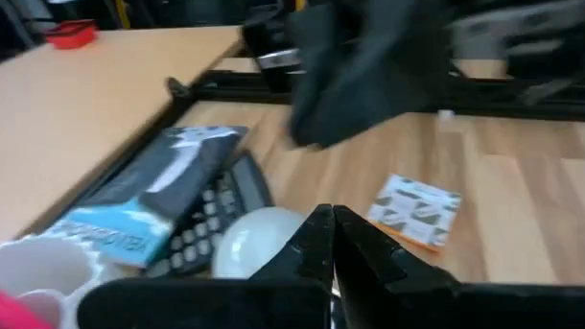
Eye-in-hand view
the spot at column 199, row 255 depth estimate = 11.2 in
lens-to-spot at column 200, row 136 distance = 16.7 in
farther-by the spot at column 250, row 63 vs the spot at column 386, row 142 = 9.6 in
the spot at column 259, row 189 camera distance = 12.2 in
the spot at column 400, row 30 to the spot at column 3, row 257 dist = 10.1 in
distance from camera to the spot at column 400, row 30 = 5.1 in
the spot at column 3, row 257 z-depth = 7.5 in
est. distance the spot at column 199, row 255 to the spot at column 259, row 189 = 3.3 in
